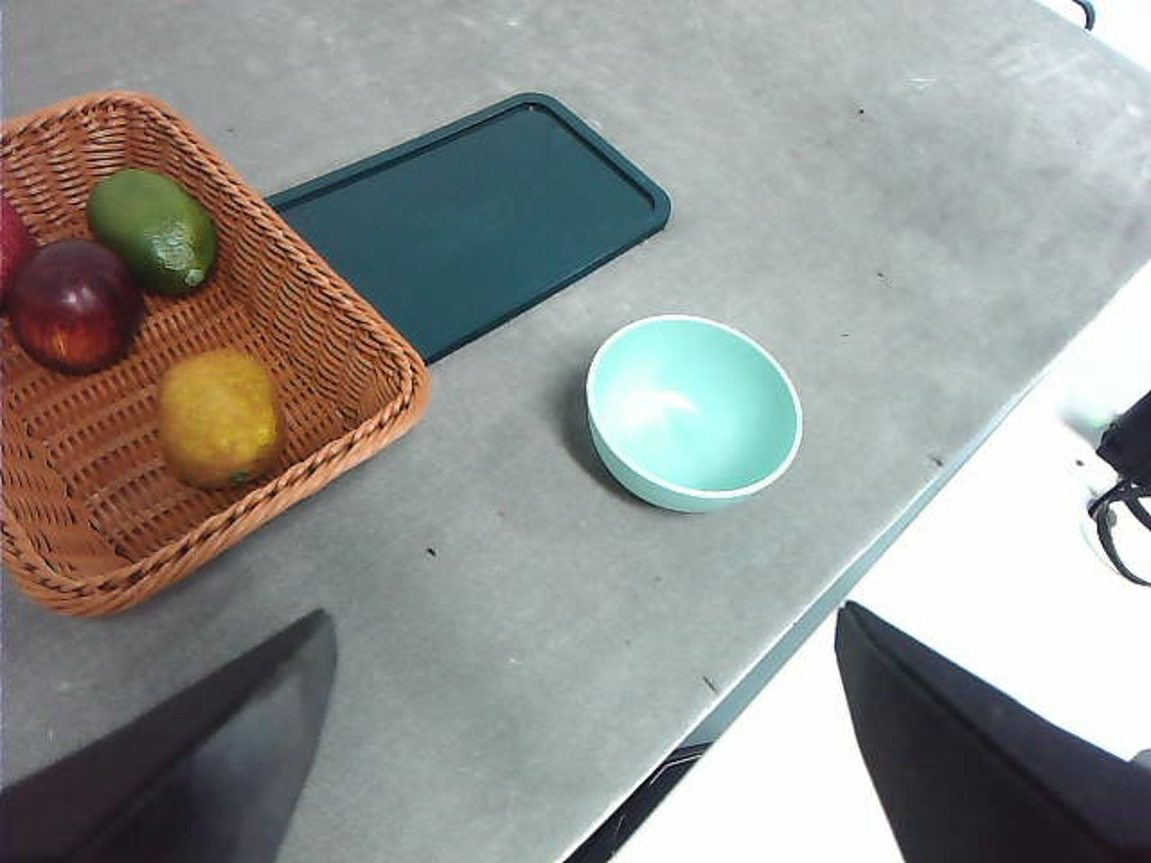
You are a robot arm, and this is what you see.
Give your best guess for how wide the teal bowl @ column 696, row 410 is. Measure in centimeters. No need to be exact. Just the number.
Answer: 12
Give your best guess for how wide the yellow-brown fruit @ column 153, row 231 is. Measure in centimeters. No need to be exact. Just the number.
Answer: 5
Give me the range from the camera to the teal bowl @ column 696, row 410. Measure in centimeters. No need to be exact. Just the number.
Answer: 50
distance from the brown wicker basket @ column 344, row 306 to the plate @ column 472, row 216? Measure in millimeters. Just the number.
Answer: 170
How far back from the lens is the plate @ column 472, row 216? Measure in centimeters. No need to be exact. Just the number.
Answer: 56
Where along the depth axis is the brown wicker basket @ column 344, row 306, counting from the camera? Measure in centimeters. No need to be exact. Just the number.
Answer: 42
